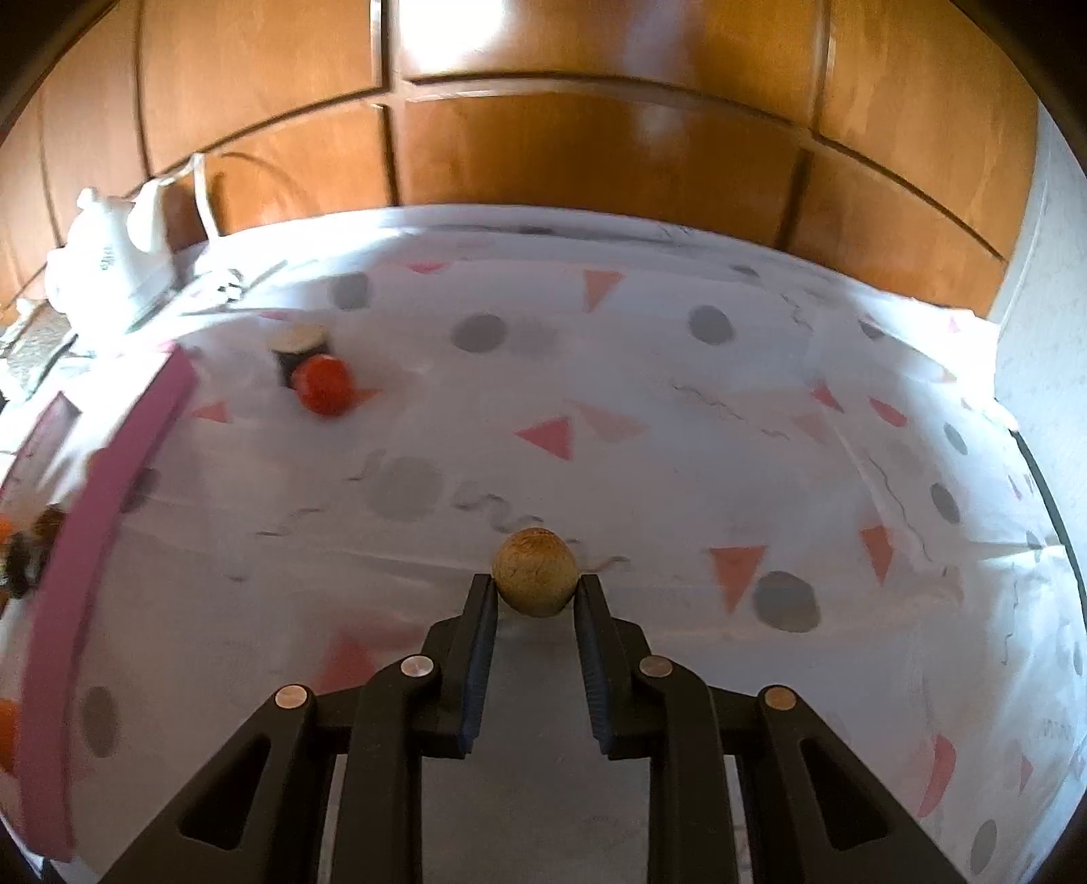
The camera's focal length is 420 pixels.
Operator: Is this statement true or false: the red tomato-like fruit at column 325, row 385 is not to the right of the tan round fruit at column 535, row 572? Answer in JSON.
Robot: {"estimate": "true"}
Operator: To drag the red tomato-like fruit at column 325, row 385 away from the centre of the photo, which way should it be pulled, right or left? Answer in JSON.
Robot: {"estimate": "left"}
